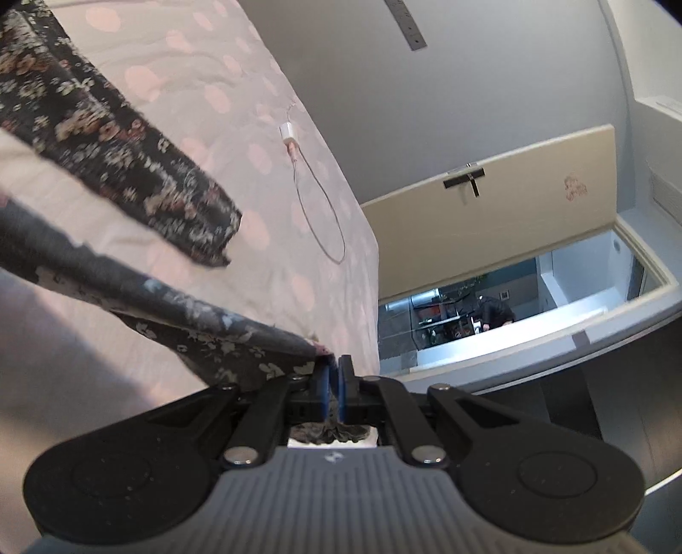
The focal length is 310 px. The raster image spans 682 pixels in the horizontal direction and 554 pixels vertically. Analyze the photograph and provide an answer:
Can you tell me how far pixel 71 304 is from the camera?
193 mm

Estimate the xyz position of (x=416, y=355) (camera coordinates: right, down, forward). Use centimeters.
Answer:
(81.7, 70.5, 307.0)

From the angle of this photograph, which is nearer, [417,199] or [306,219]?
[306,219]

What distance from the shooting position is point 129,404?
0.712ft

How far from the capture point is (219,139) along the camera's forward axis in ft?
1.479

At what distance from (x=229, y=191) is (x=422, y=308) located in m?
3.917

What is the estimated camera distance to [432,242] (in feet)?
6.352

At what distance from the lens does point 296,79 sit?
57.03 inches

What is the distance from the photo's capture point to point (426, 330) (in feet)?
12.877

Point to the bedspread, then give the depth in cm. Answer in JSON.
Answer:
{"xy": [239, 85], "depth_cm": 55.7}

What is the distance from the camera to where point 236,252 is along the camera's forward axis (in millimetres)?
422

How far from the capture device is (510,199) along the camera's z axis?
167.8cm

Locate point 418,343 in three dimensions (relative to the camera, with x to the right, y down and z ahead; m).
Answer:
(1.015, 0.709, 3.731)

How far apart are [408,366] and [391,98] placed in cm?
232.7

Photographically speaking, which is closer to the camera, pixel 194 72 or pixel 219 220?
pixel 219 220

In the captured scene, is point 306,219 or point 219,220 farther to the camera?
point 306,219

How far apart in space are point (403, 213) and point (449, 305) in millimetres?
2463

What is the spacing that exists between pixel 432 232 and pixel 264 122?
1.478 metres
